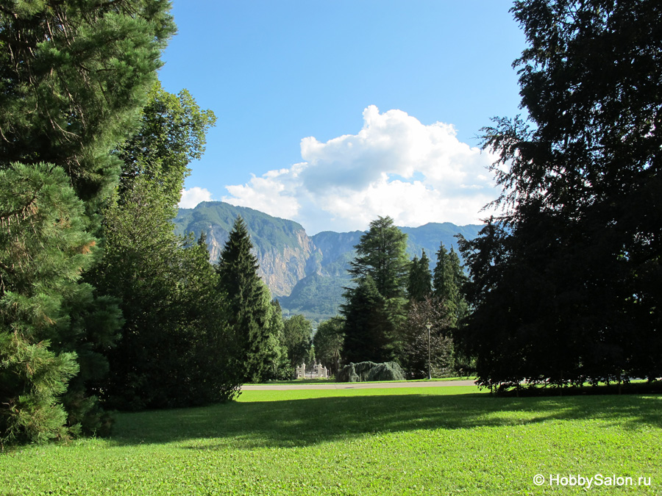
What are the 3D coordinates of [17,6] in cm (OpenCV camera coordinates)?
(-426, -328, 582)

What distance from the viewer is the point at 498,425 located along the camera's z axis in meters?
7.32

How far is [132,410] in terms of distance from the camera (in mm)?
12984

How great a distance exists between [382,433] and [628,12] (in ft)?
44.1

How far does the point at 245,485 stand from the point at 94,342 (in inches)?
196

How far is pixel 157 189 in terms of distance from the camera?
17.2m

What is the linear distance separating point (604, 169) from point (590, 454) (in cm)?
1092

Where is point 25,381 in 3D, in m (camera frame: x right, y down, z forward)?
(-4.28, 1.86, 6.00)

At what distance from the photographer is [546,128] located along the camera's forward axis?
45.6ft

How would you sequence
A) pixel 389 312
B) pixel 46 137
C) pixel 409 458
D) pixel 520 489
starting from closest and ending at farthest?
pixel 520 489 < pixel 409 458 < pixel 46 137 < pixel 389 312

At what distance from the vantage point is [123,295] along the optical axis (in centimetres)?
1313

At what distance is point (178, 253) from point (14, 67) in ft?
32.8

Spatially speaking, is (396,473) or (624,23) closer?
(396,473)

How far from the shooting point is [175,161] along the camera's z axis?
2219cm

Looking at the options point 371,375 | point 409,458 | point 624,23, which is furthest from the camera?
point 371,375

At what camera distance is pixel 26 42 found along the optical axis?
6.22 meters

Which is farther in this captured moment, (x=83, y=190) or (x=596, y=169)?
(x=596, y=169)

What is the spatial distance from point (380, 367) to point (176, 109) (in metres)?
22.3

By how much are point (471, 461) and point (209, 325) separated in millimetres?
11390

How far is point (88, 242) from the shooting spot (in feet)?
20.3

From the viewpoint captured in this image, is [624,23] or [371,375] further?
[371,375]

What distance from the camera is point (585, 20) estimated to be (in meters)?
13.8

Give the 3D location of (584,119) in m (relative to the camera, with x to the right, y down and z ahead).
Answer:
(8.10, -4.11, 13.68)
